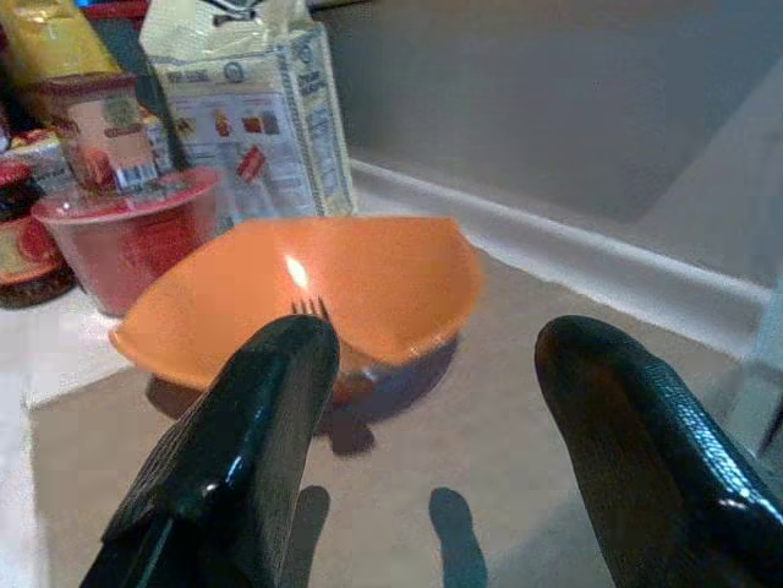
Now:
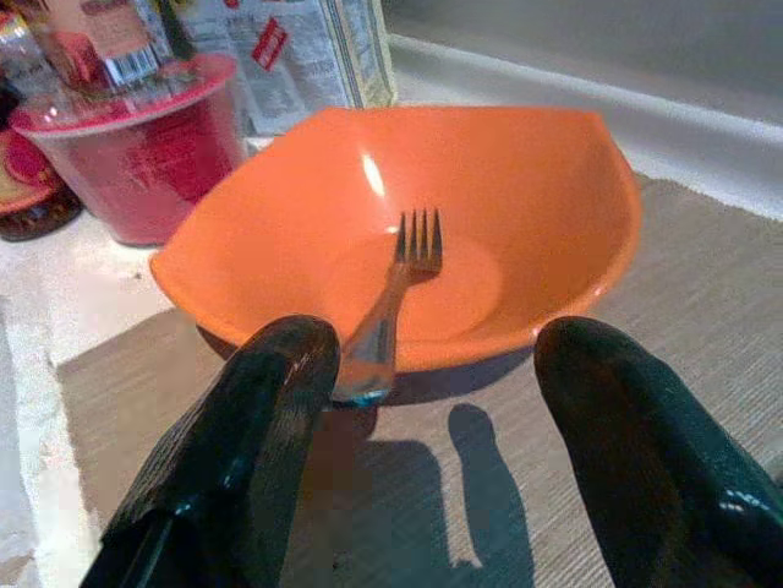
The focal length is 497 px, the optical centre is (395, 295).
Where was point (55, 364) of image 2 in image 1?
[29, 405]
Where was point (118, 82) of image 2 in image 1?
[123, 186]
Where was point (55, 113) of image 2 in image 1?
[68, 206]
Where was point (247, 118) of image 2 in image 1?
[227, 219]
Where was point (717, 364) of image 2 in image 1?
hidden
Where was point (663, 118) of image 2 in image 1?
[553, 235]
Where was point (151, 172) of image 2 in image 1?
[138, 255]
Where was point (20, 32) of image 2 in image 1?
[52, 145]
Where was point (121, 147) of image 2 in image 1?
[117, 234]
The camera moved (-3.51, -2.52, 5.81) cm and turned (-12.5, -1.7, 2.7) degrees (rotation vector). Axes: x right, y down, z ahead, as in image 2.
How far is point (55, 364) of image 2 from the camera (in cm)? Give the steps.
Same point in image 1: (29, 405)
Lens distortion: small
With the camera's turn undone = (29, 405) rotated by (12.5, 1.7, -2.7) degrees = (63, 310)
Parallax in y = 310 - 364 = -54 px
Pixels from centre = 310 - 295 = 15 px
Depth = (focal length · move down - pixels from centre · move ahead) / parallax = (497 · (-2.52) - 15 · 5.81) / (-54) = (-1252.44 - 87.15) / (-54) = -1339.59 / (-54) = 24.8 cm
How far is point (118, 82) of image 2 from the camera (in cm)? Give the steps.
Same point in image 1: (123, 186)
Lens distortion: small
With the camera's turn undone = (123, 186) rotated by (12.5, 1.7, -2.7) degrees = (115, 81)
Parallax in x = 115 - 118 = -3 px, too small to triangulate
Estimated depth ≈ 29.8 cm
